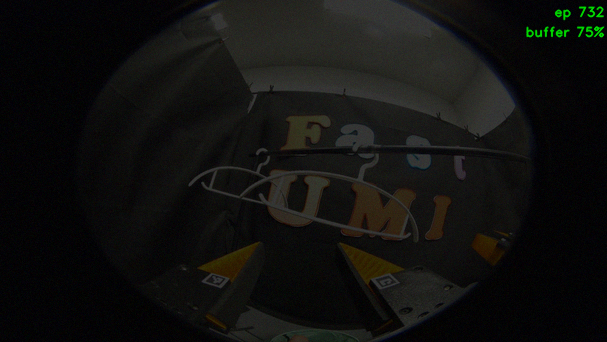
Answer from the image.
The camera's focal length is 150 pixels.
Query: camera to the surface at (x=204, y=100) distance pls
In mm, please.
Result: Roughly 571 mm
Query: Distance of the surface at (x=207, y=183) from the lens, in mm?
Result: Roughly 728 mm
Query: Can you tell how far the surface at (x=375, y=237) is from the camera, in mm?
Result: Roughly 648 mm
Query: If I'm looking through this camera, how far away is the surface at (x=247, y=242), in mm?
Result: Roughly 816 mm
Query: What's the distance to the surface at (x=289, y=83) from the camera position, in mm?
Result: Roughly 1597 mm
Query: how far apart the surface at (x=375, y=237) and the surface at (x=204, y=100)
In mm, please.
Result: Roughly 1180 mm
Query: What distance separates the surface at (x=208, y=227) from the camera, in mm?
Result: Roughly 735 mm
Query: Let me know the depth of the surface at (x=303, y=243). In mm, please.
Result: Roughly 719 mm
